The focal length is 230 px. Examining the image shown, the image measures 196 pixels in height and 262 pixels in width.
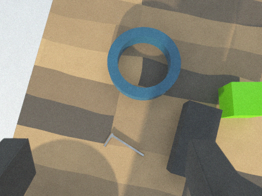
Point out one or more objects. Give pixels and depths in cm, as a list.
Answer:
- hex key [123, 142]: 32.0 cm
- block [192, 128]: 29.5 cm
- cube [243, 99]: 29.2 cm

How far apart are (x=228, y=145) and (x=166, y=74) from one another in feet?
0.45

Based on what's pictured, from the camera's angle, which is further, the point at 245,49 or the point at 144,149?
the point at 245,49

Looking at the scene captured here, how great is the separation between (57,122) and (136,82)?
0.13 m

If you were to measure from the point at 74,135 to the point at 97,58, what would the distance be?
11.9 cm

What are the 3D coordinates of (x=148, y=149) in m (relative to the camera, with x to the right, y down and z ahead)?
(0.026, 0.074, 0.323)

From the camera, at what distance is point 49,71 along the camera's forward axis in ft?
1.11

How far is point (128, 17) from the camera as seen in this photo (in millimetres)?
356

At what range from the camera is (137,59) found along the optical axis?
0.34 m

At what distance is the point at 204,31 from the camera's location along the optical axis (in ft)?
1.16

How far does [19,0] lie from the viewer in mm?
1311

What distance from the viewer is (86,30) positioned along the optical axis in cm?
35.1

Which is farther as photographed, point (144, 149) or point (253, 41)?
point (253, 41)

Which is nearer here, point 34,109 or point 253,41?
point 34,109

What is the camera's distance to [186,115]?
29.7 centimetres

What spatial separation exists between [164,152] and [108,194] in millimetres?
96

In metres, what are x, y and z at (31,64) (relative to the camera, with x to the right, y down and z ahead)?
(-0.549, -0.185, 1.250)

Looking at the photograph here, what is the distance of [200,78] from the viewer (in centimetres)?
34.1
